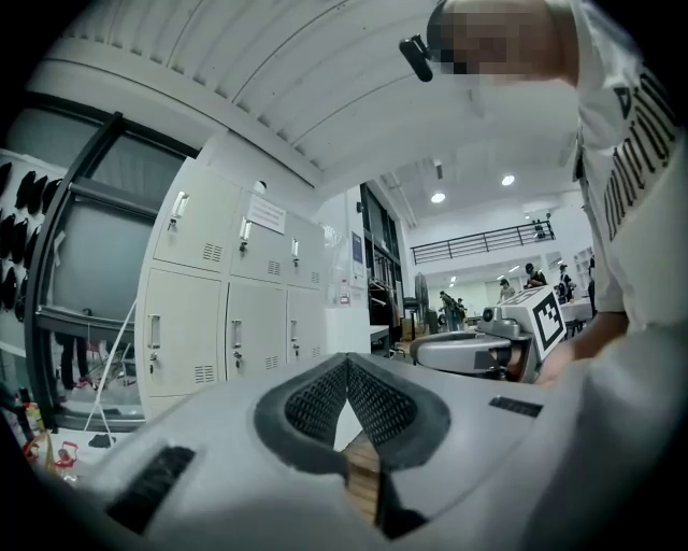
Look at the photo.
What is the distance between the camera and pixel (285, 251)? ~2.7 ft
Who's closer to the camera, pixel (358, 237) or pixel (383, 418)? pixel (383, 418)
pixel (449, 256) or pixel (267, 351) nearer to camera pixel (267, 351)
